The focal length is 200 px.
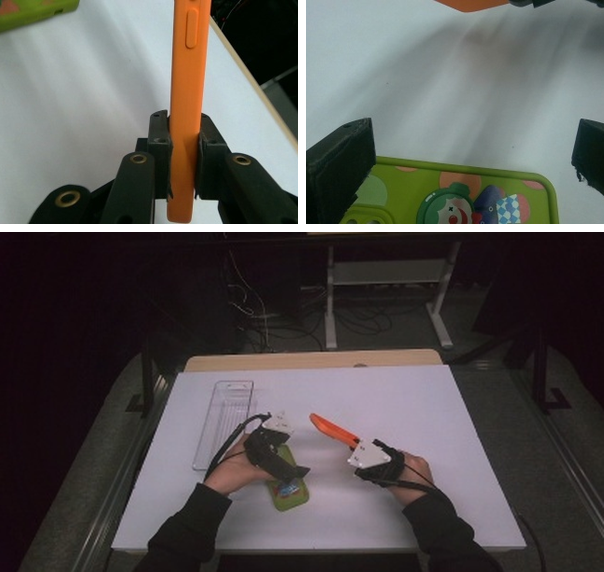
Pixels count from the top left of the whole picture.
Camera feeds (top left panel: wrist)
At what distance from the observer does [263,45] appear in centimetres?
129.3

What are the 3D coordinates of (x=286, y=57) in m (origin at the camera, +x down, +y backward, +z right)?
(-0.341, -1.220, 0.859)

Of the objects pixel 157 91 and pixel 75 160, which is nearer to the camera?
pixel 75 160

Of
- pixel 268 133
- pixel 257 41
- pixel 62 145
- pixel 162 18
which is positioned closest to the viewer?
pixel 62 145

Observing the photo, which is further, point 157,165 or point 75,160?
point 75,160

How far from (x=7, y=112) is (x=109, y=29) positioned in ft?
0.419

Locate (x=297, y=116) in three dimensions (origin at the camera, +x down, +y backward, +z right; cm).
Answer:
(2.7, -125.6, 95.9)

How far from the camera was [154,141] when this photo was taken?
76mm

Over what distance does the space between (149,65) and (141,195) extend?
180 mm

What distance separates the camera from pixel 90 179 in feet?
0.435

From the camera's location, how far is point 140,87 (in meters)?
0.196

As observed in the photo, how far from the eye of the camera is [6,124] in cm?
12.1

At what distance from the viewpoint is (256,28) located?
129.6 centimetres

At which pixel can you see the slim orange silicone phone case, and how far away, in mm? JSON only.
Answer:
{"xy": [187, 93], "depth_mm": 77}

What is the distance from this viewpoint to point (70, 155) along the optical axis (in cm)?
13.3

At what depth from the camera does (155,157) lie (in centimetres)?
7.5

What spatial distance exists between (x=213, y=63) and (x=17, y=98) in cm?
26.6

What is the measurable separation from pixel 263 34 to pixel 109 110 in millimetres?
1441
